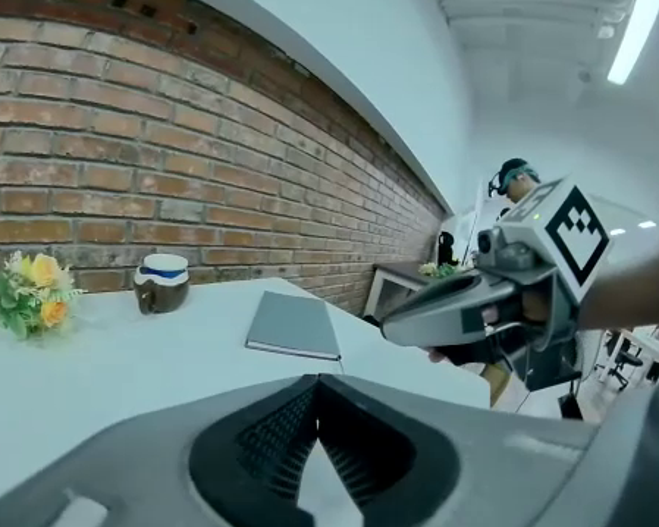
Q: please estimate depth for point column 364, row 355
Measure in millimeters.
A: 366 millimeters.
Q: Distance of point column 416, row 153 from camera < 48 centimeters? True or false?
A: False.
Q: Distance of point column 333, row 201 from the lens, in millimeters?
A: 942 millimeters.
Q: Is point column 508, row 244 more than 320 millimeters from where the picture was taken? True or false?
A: False.
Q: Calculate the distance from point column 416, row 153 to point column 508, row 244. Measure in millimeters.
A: 1222 millimeters.
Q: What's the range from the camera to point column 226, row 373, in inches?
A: 9.7 inches.
